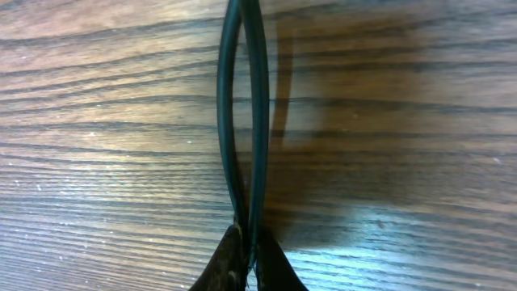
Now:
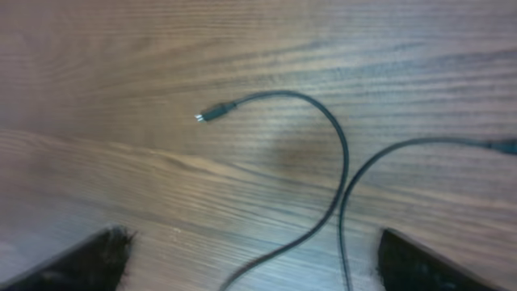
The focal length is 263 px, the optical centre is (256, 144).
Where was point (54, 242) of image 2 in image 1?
out of view
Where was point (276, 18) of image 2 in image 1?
out of view
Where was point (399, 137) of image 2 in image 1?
out of view
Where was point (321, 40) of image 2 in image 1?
out of view
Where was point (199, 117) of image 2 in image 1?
out of view
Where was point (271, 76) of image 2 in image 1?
out of view
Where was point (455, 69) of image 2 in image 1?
out of view
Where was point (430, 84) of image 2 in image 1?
out of view
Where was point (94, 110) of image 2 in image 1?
out of view
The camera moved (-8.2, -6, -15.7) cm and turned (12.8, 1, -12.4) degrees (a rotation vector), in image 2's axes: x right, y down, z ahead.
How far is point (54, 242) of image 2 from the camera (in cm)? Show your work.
Match in image 1: out of view, so can't triangulate
Depth ≈ 34.3 cm
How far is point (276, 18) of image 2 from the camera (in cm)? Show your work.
Match in image 1: out of view, so can't triangulate
Depth ≈ 24.1 cm
